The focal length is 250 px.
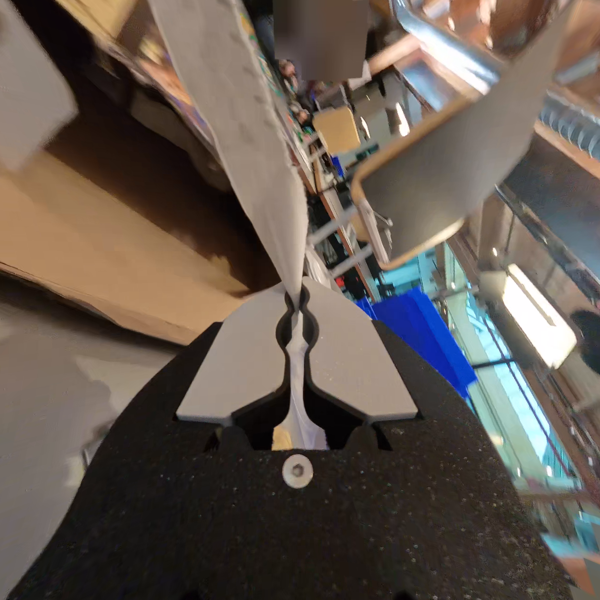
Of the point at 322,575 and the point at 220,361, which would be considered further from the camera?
the point at 220,361

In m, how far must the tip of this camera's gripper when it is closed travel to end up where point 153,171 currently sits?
0.186

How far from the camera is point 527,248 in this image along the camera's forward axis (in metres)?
4.207

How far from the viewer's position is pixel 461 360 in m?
0.587

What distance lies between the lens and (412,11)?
428.8cm

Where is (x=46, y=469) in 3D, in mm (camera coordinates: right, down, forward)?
(-112, 75, 111)

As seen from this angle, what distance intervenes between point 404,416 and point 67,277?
17.7cm

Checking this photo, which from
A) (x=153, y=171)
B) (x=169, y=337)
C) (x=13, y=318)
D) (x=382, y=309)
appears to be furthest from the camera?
(x=382, y=309)

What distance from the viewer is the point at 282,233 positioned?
96 millimetres

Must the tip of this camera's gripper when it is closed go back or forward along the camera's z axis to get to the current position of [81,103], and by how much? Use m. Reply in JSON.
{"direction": "forward", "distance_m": 0.036}

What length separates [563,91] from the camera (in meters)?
2.146

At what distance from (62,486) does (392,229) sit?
0.598 m

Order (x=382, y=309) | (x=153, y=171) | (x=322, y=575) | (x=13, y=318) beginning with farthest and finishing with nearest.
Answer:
(x=382, y=309)
(x=153, y=171)
(x=13, y=318)
(x=322, y=575)

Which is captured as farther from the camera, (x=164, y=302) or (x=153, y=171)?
(x=153, y=171)

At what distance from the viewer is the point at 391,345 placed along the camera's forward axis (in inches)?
3.33

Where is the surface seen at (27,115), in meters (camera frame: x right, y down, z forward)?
(-0.123, -0.083, 0.114)

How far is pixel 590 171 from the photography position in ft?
7.061

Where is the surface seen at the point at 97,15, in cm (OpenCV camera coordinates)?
(-9.2, -13.0, 11.5)

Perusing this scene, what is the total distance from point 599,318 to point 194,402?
2.205 meters

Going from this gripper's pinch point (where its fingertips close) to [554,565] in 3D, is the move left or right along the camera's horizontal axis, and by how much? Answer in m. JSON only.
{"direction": "right", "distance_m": 0.043}

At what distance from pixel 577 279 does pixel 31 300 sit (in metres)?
4.559

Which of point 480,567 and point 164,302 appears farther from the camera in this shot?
point 164,302

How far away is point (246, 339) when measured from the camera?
8.7cm

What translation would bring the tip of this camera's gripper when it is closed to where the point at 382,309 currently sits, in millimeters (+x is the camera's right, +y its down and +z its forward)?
(241, 37, 593)

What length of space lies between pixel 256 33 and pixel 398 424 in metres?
2.233

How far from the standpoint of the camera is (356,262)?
647mm

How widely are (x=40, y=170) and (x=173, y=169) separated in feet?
0.403
